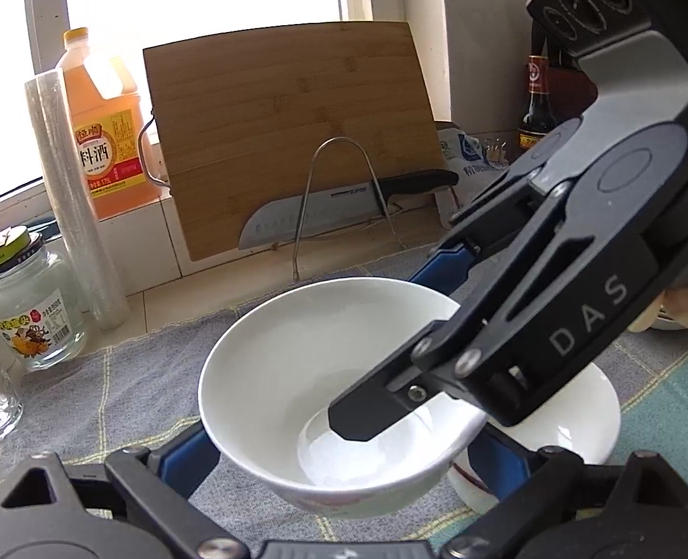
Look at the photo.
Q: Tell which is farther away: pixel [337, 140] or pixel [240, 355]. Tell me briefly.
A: Pixel [337, 140] lies farther out.
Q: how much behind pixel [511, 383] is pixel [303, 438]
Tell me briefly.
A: By about 3.4 inches.
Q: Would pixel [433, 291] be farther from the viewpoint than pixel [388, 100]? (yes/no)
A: no
